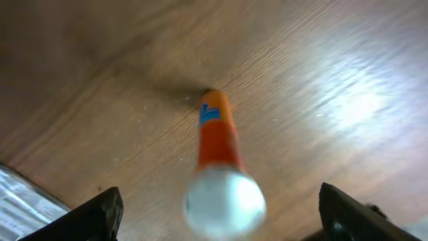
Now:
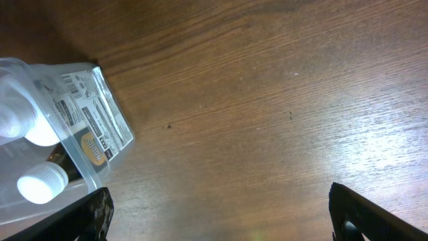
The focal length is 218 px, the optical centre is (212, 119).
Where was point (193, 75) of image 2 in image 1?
[93, 135]
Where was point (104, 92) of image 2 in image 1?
[12, 187]
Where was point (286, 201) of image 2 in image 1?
hidden
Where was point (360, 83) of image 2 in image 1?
[251, 83]
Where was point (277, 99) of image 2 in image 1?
[183, 127]
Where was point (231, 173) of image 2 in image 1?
[179, 206]
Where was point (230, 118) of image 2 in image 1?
[150, 160]
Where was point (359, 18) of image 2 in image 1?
[217, 25]
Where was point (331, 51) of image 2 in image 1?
[208, 65]
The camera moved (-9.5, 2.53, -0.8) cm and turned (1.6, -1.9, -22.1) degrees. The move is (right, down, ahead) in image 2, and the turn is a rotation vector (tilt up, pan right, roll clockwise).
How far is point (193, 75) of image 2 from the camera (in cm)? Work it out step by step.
Match in image 1: (93, 135)
Lens distortion: small
With the camera's turn undone = (93, 135) rotated by (-1.6, 1.9, 22.1) degrees = (104, 97)
Parallax in x = 104 - 193 = -89 px
Pixels from centre = 104 - 212 = -108 px
Depth = (focal length * move right - pixels from centre * move ahead) / parallax = (218 * (-9.5) - (-108) * (-0.8)) / (-89) = (-2071 - 86.4) / (-89) = -2157.4 / (-89) = 24.2 cm
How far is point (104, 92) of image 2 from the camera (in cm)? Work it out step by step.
Match in image 1: (12, 187)
Lens distortion: small
With the camera's turn undone = (12, 187) rotated by (-1.6, 1.9, 22.1) degrees = (12, 114)
Parallax in x = 12 - 104 = -92 px
Pixels from centre = 12 - 212 = -200 px
Depth = (focal length * move right - pixels from centre * move ahead) / parallax = (218 * (-9.5) - (-200) * (-0.8)) / (-92) = (-2071 - 160) / (-92) = -2231 / (-92) = 24.2 cm
